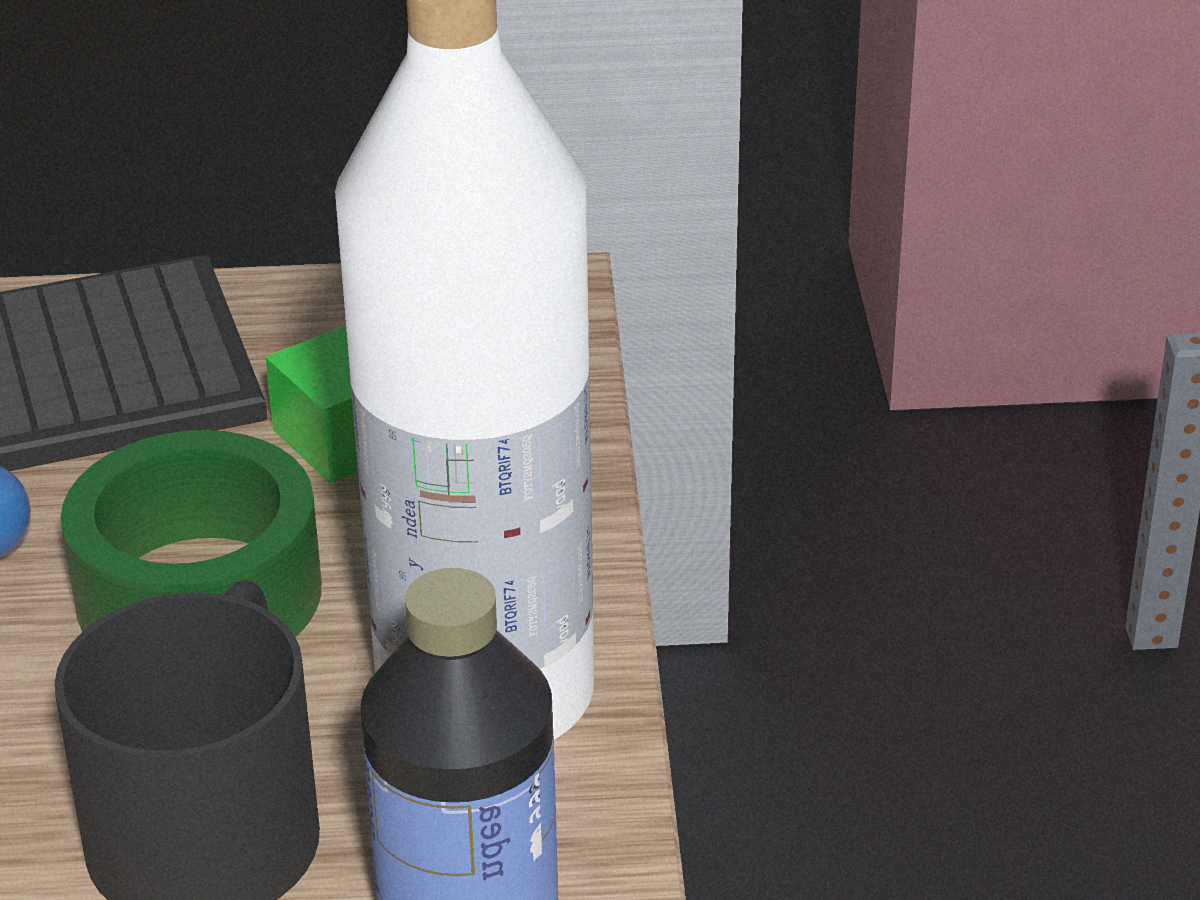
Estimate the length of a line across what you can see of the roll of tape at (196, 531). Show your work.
Real size ≈ 10.3 cm
Endpoints: (62, 528), (316, 534)
Size in the image = √((316 - 62)² + (534 - 528)²) = 254 px
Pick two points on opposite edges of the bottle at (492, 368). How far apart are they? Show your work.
Real size ≈ 8.6 cm
Endpoints: (350, 371), (588, 367)
Size in the image = √((588 - 350)² + (371 - 367)²) = 238 px
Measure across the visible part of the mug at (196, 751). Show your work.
Real size ≈ 8.6 cm
Endpoints: (69, 774), (309, 731)
Size in the image = √((309 - 69)² + (774 - 731)²) = 244 px
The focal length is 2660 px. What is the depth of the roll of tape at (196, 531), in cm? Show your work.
Depth = focal length · real size / size in the image = 2660 · 10.3 / 254 = 107.9 cm
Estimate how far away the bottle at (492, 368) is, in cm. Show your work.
Depth = focal length · real size / size in the image = 2660 · 8.6 / 238 = 96.1 cm
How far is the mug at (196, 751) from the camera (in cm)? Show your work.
Depth = focal length · real size / size in the image = 2660 · 8.6 / 244 = 93.8 cm
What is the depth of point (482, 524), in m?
0.969
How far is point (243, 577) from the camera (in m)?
1.058
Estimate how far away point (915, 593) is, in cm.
249.4
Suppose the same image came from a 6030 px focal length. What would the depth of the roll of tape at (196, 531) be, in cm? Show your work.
Depth = focal length · real size / size in the image = 6030 · 10.3 / 254 = 244.5 cm
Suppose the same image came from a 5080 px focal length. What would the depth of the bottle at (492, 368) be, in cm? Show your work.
Depth = focal length · real size / size in the image = 5080 · 8.6 / 238 = 183.6 cm
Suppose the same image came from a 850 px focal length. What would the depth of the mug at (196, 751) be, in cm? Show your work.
Depth = focal length · real size / size in the image = 850 · 8.6 / 244 = 30.0 cm
